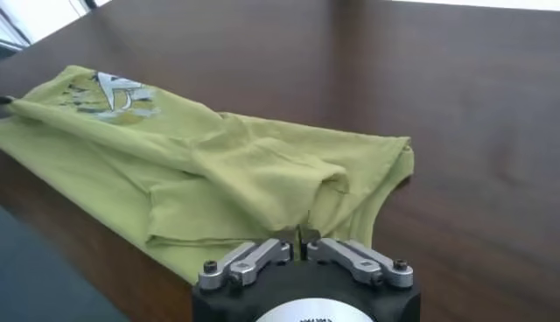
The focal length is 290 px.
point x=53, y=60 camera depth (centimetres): 68
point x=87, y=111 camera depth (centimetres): 45
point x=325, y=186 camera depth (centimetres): 30
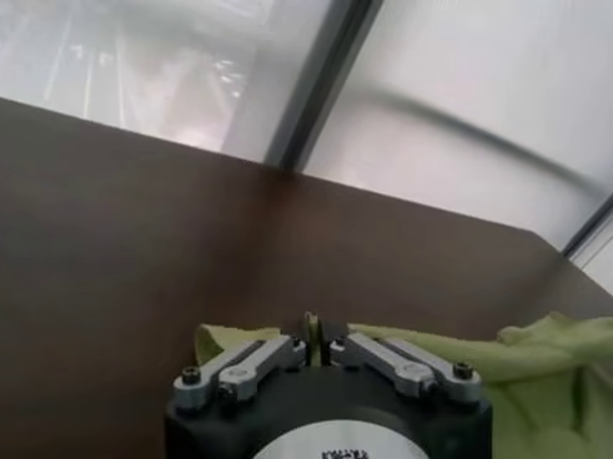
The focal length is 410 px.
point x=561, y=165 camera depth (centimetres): 124
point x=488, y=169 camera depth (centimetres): 113
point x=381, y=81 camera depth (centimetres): 85
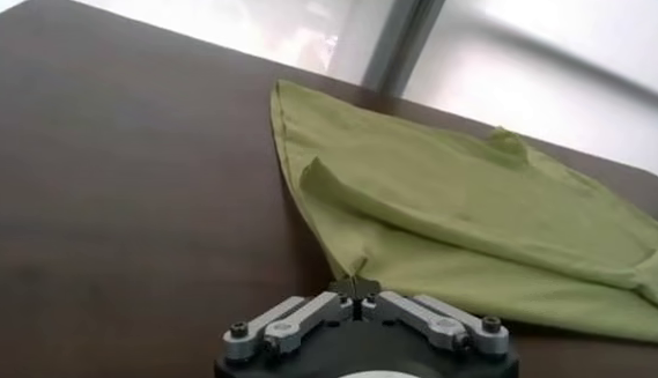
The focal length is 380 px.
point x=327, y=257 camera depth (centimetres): 27
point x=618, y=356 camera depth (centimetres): 29
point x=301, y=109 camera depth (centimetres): 44
